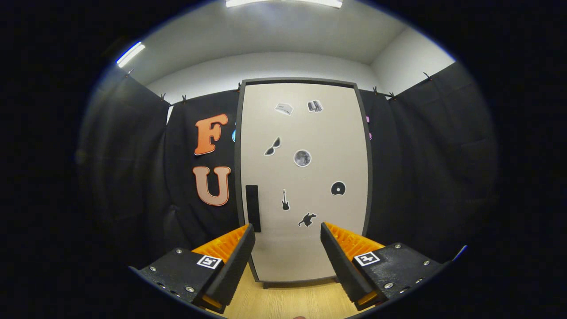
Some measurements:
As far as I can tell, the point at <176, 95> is 1041 mm from the camera.
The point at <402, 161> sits 770 mm from the camera.
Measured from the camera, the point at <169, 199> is 778 mm away.
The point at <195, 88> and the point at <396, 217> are 2171 mm apart.
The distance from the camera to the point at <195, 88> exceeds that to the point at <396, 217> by 292 mm.
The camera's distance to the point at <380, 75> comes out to 974 mm.
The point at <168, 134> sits 844 mm from the camera.
